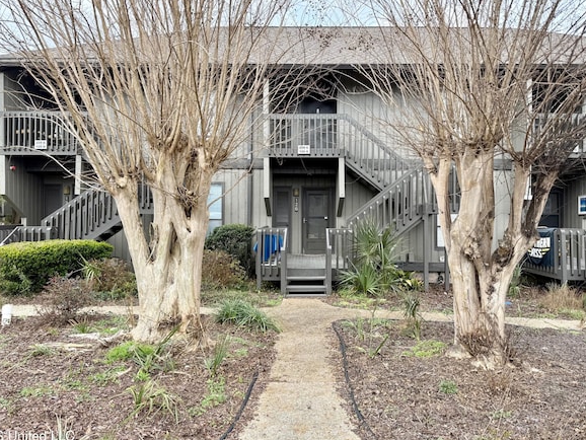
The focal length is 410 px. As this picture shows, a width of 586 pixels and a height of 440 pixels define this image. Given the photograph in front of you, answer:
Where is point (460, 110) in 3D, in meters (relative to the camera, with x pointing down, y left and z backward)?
(-1.38, -2.10, -5.04)

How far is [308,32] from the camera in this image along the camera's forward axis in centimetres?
601

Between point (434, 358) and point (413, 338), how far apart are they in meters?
0.86

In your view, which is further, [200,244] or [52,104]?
[52,104]

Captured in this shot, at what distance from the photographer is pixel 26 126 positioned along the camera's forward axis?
11034 mm

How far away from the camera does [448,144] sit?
4.65 metres

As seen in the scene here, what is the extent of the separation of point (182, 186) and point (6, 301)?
5439 millimetres

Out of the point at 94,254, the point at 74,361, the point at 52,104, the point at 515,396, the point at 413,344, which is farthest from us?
the point at 52,104

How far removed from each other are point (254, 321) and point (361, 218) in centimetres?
431

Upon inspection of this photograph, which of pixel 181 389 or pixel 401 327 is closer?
pixel 181 389

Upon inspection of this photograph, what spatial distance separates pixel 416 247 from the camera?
11.4 metres

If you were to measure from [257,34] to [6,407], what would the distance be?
180 inches

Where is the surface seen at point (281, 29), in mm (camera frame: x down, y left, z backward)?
(-2426, 147, -5160)

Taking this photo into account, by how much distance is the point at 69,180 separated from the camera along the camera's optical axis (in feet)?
41.3

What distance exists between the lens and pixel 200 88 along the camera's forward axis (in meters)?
4.59

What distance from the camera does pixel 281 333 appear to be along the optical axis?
5.99 m

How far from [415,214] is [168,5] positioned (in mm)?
7121

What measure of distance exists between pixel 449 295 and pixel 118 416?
304 inches

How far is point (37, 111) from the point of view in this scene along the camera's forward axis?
7399 mm

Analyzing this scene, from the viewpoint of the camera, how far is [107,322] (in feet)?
20.4

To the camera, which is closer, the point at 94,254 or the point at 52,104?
the point at 94,254

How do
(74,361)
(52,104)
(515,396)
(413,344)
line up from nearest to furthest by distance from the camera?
(515,396) < (74,361) < (413,344) < (52,104)

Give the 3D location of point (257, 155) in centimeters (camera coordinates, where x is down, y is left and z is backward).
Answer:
(-173, 96, -1092)
